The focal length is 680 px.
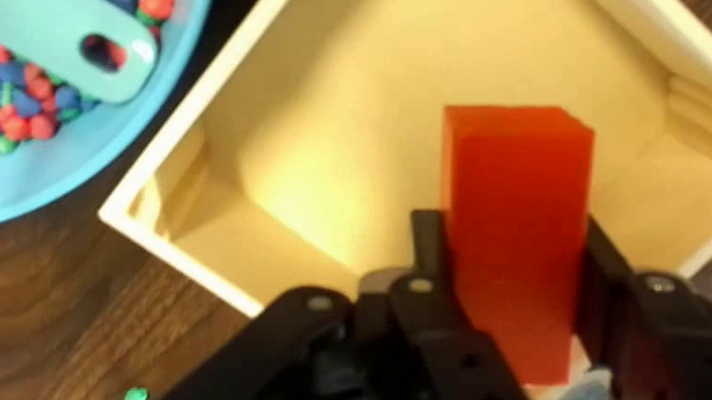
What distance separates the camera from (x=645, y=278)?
0.422ft

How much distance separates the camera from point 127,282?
252mm

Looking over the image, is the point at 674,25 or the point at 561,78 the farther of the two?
the point at 561,78

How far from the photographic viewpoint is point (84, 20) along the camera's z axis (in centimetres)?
15.7

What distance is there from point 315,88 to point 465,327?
130 millimetres

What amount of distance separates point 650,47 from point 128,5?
0.156m

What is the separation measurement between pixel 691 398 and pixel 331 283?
15.6 centimetres

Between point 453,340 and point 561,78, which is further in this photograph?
point 561,78

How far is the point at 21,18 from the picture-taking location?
156mm

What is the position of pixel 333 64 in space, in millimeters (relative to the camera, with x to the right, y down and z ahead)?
(-7, -44, 221)

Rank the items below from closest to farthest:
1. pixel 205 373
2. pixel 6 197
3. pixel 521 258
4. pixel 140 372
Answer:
pixel 205 373 → pixel 521 258 → pixel 6 197 → pixel 140 372

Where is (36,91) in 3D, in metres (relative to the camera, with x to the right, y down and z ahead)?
(-0.083, -0.028, 0.179)

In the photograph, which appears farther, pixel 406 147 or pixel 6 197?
pixel 406 147

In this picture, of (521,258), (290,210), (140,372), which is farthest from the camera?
(140,372)

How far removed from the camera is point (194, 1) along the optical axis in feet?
0.490

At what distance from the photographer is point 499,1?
0.697 feet

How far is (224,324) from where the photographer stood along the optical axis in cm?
25.9

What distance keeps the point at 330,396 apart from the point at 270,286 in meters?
0.091

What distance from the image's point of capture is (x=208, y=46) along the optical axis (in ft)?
0.718

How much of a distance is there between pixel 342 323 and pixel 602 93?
147 millimetres

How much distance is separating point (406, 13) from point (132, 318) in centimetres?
15.0

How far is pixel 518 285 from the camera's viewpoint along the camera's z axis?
148mm

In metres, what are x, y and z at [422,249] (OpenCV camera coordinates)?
(0.014, 0.011, 0.145)
